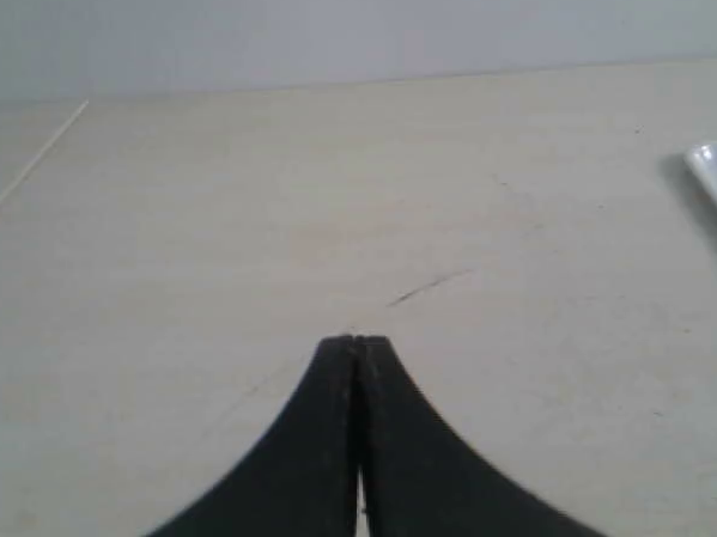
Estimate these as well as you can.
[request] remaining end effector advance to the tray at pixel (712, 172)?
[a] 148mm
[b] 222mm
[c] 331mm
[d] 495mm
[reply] c
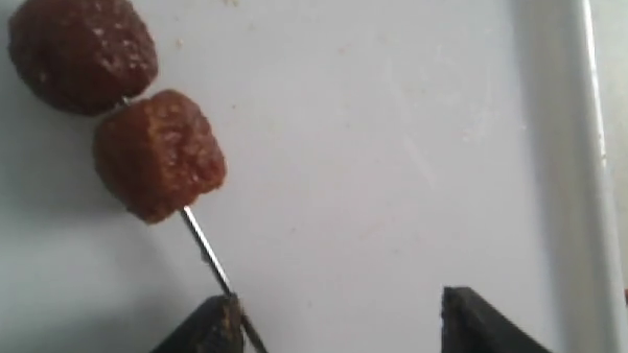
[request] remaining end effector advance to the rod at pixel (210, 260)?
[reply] 17mm
